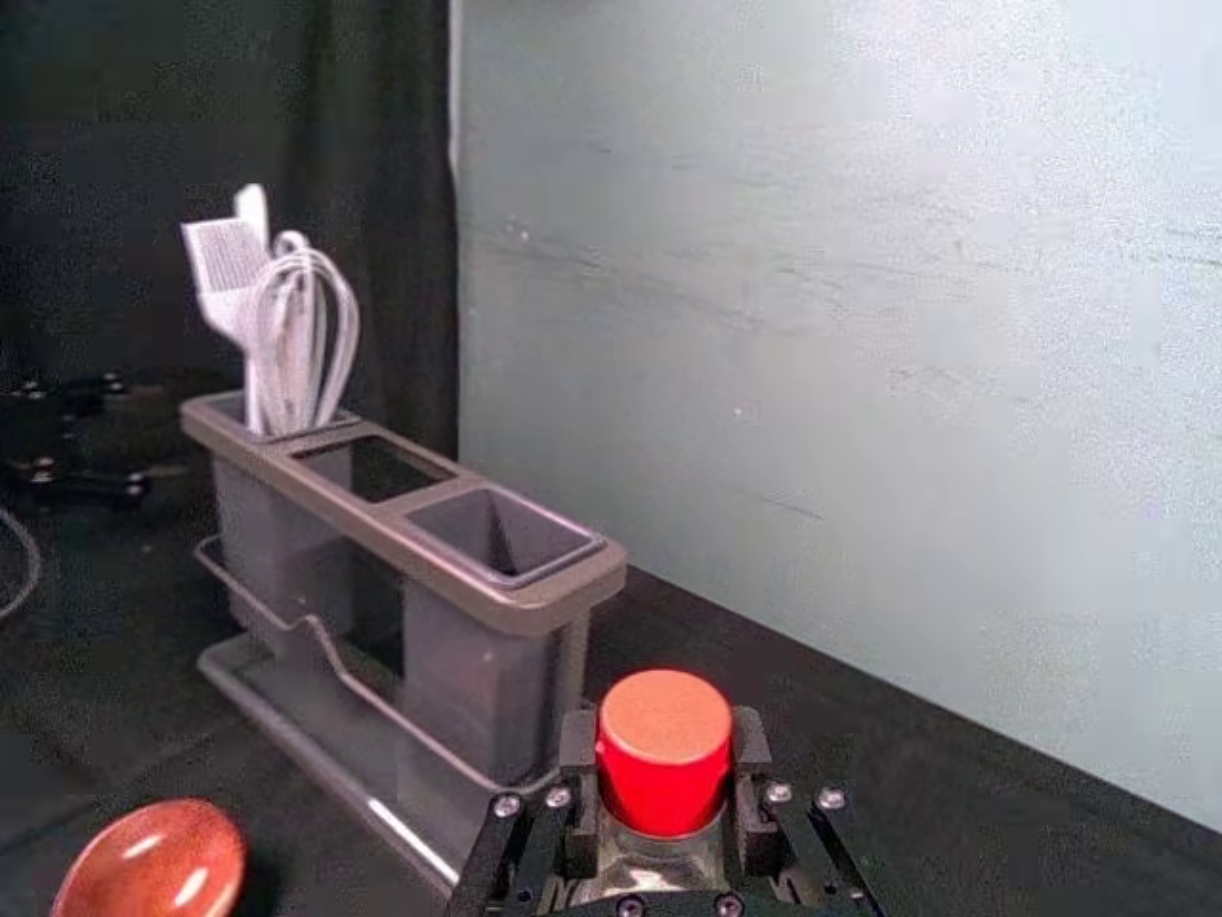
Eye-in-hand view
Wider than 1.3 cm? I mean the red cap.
yes

